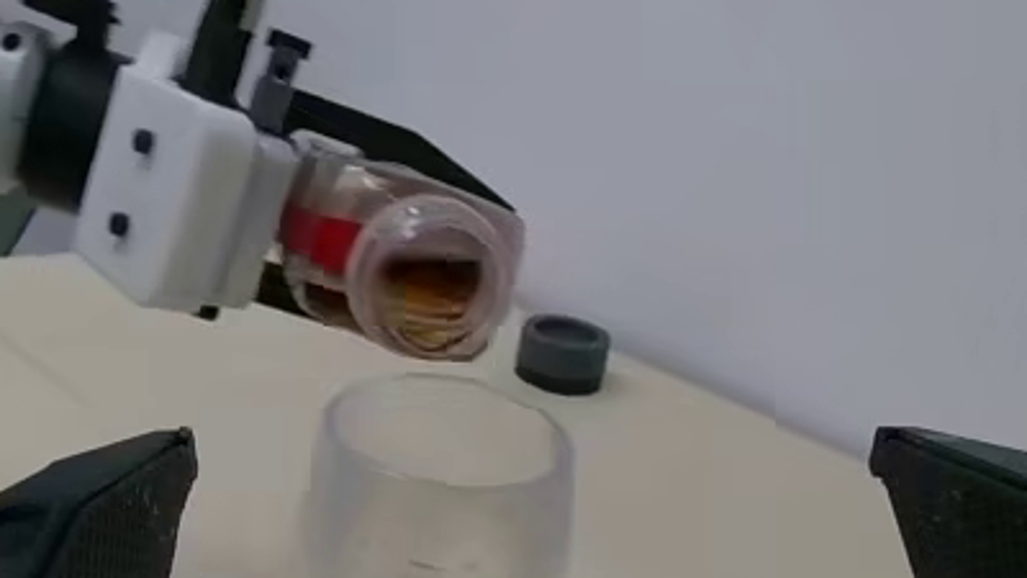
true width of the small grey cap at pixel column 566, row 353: 59mm.
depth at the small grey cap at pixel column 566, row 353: 654mm.
